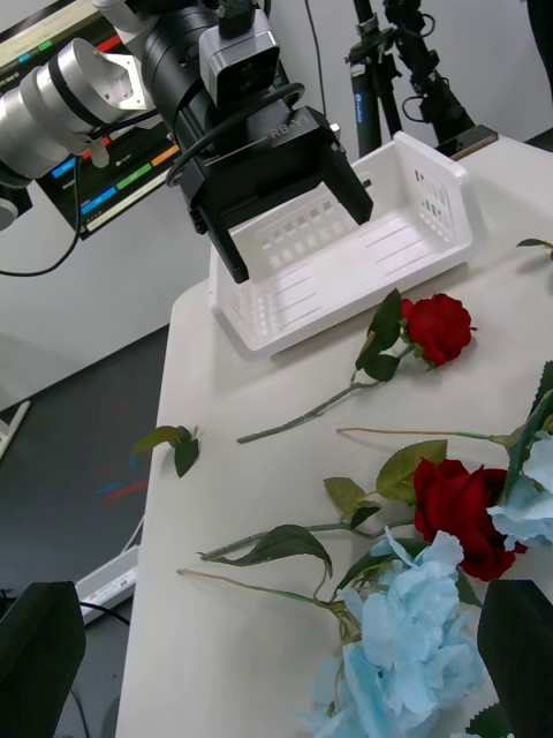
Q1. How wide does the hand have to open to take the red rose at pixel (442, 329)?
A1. In reality, the red rose at pixel (442, 329) is 64mm wide.

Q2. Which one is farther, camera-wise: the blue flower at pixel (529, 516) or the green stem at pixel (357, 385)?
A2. From the camera's viewpoint, the farther of the blue flower at pixel (529, 516) and the green stem at pixel (357, 385) is the green stem.

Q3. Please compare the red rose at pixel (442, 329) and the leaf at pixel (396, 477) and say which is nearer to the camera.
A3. Between the red rose at pixel (442, 329) and the leaf at pixel (396, 477), the one closer to the camera is the leaf.

